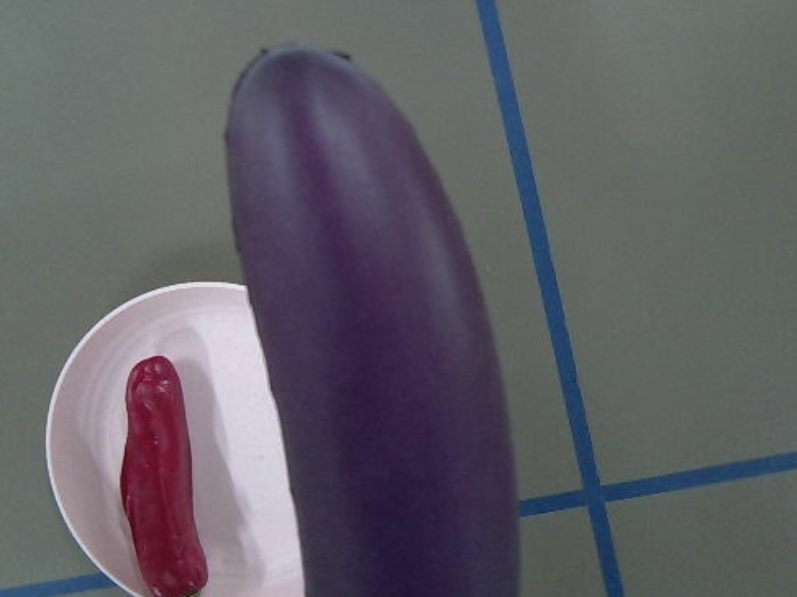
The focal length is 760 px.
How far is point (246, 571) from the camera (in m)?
0.458
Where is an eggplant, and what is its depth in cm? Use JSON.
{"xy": [373, 323], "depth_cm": 11.8}
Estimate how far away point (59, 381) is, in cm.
43.7
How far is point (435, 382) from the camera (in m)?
0.120
